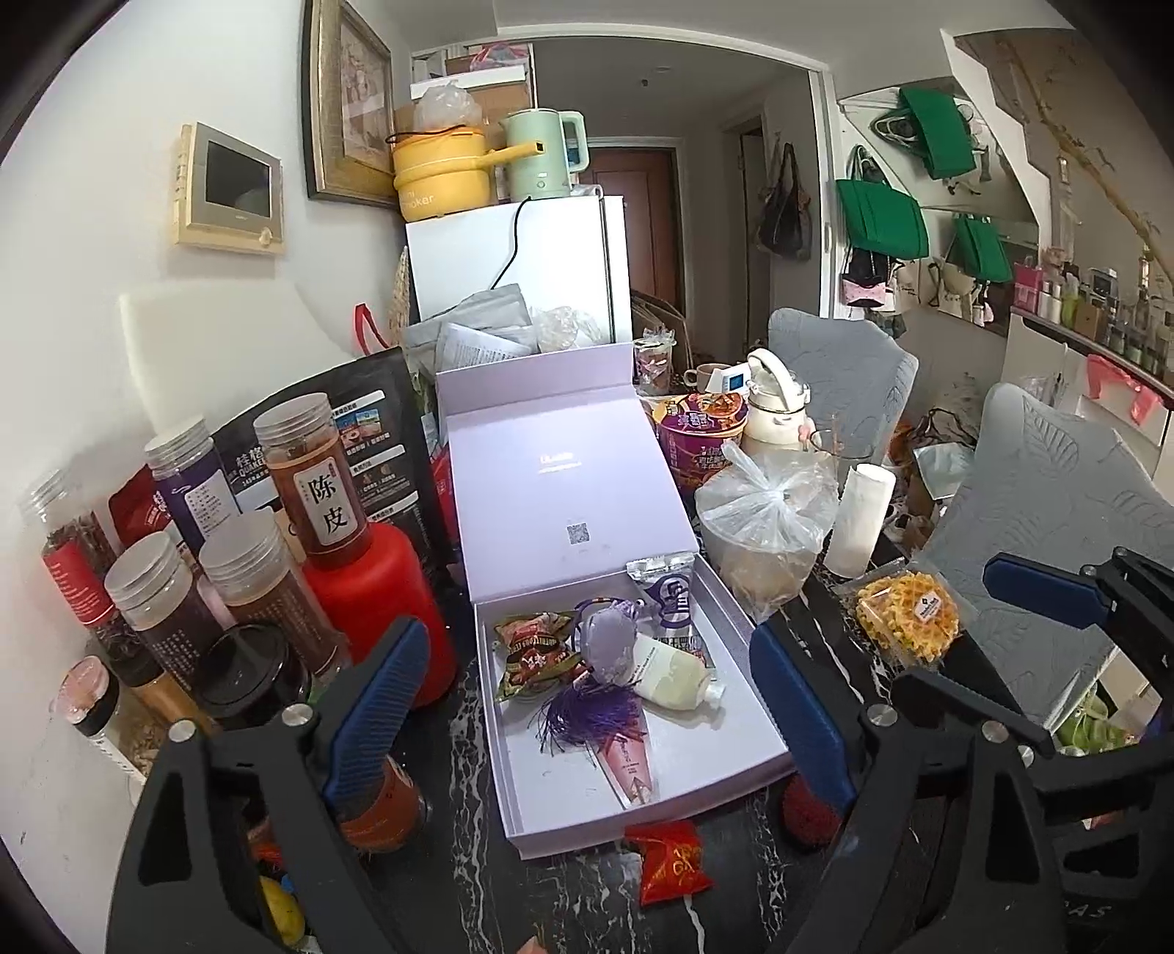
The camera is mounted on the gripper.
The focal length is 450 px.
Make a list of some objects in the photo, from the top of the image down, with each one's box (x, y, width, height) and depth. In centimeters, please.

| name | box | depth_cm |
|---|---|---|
| yellow electric pot | [393, 126, 151, 96] | 76.3 |
| clear plastic bag | [531, 306, 75, 48] | 75.5 |
| lavender gift box | [437, 343, 355, 515] | 45.9 |
| spice jar | [254, 393, 117, 176] | 24.8 |
| clear plastic bag | [695, 441, 144, 181] | 40.2 |
| white paper roll | [823, 464, 72, 114] | 39.0 |
| spice jar | [200, 509, 151, 179] | 19.8 |
| red plastic bottle | [303, 522, 153, 185] | 28.8 |
| packaged waffle cookie | [837, 561, 135, 107] | 32.1 |
| spice jar | [194, 623, 118, 106] | 17.2 |
| white tube | [625, 635, 100, 76] | 34.5 |
| purple tassel | [539, 673, 102, 78] | 32.7 |
| red snack packet | [624, 820, 89, 86] | 21.4 |

